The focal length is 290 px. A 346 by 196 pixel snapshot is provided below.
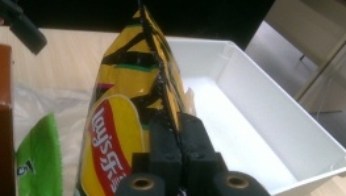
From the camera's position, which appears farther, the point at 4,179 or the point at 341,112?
the point at 341,112

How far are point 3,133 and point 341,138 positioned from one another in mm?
2110

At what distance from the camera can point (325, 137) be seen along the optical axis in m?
0.414

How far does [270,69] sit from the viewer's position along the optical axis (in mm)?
2317

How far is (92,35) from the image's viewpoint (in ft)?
1.859

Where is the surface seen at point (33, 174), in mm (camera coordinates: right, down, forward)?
(-85, 46, 164)

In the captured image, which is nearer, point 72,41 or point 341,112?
point 72,41

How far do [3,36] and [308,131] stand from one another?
1.667 feet

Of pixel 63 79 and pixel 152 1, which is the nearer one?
pixel 63 79

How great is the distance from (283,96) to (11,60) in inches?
16.12

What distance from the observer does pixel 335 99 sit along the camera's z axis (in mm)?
1991

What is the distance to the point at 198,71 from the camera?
1.834ft

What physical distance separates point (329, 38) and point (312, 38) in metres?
0.100

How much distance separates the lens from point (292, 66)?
2503 mm

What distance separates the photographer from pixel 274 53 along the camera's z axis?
2.586 meters

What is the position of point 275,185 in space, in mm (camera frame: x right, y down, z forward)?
(146, 127, 416)

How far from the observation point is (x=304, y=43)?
182.0 cm
